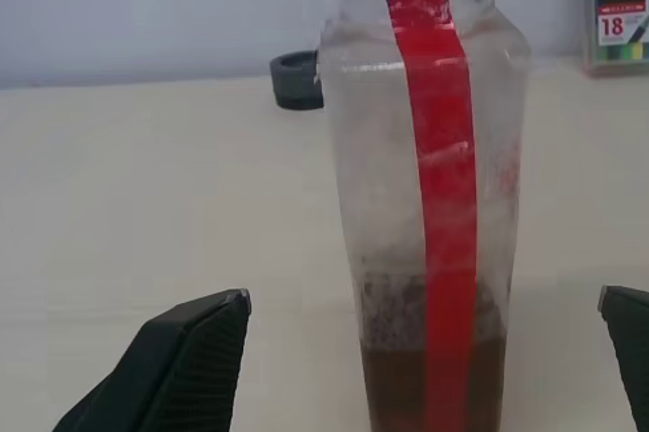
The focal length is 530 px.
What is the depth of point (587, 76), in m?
0.465
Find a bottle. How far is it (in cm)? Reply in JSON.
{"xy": [423, 65], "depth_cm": 11.0}
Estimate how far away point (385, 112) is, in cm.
11.5
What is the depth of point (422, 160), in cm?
12.1
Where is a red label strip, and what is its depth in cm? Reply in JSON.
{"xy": [423, 25], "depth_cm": 11.1}
